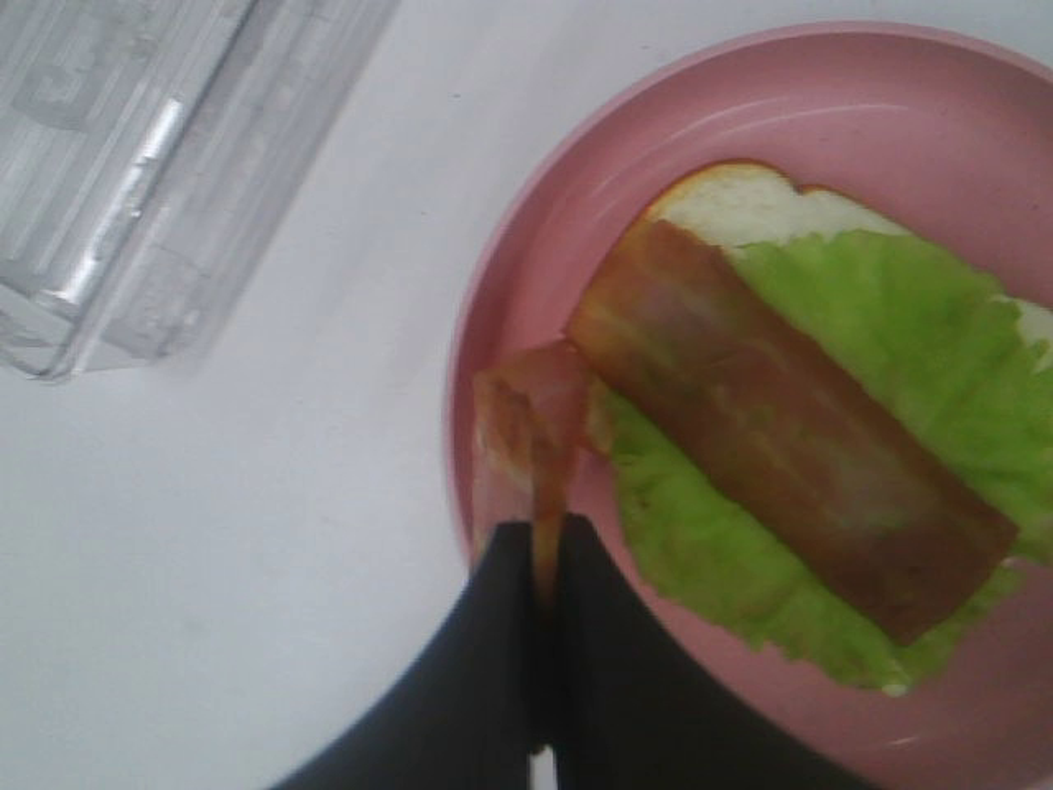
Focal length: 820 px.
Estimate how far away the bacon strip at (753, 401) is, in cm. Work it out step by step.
Actual size ≈ 12.5 cm
Endpoints: (603, 261), (965, 599)
Apparent size = √((965 − 603)² + (599 − 261)²) = 495 px
Depth = focal length × actual size ÷ apparent size = 820 × 12.5 ÷ 495 = 20.7 cm
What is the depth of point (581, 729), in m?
0.079
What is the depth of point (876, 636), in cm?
21.3
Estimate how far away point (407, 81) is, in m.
0.267
